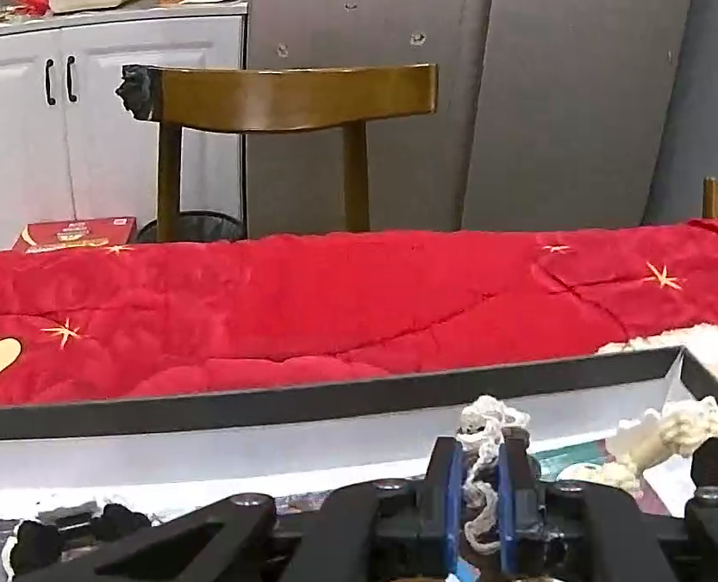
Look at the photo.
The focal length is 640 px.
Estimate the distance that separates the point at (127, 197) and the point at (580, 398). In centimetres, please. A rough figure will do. 154
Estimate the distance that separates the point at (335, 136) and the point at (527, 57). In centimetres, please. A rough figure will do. 41
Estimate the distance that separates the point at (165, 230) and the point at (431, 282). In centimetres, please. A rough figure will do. 76
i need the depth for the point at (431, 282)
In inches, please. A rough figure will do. 14
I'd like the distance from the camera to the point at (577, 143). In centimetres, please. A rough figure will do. 131
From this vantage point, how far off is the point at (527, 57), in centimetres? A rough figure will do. 120
